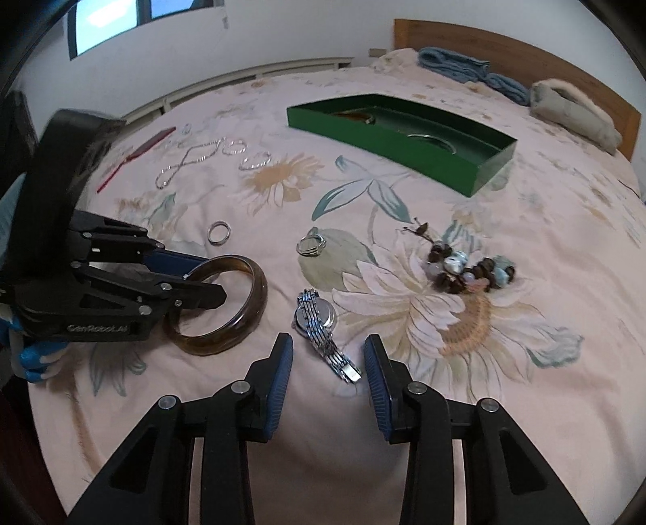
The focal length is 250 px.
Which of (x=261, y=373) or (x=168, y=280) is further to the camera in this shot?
(x=168, y=280)

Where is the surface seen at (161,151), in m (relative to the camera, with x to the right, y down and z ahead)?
(-0.356, -0.264, 0.394)

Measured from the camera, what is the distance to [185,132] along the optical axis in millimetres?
460

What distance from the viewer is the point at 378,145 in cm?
24.5

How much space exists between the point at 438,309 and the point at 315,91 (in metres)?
0.771

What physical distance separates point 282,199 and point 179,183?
0.165 m

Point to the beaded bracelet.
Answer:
(470,271)

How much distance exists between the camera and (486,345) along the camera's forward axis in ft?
0.360

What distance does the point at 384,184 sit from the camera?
20.9 centimetres

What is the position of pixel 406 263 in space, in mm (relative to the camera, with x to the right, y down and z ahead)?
(49, -7, 151)

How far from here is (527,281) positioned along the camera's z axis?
134mm

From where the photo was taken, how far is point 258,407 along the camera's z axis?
6.9 cm

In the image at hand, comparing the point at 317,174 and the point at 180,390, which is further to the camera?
the point at 317,174

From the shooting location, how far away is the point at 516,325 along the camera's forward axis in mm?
114

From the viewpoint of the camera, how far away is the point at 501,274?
5.37 inches

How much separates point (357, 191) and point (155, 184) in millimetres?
286

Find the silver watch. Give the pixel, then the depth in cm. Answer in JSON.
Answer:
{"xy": [321, 327], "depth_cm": 12.7}

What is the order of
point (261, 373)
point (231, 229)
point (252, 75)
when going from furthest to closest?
1. point (252, 75)
2. point (231, 229)
3. point (261, 373)
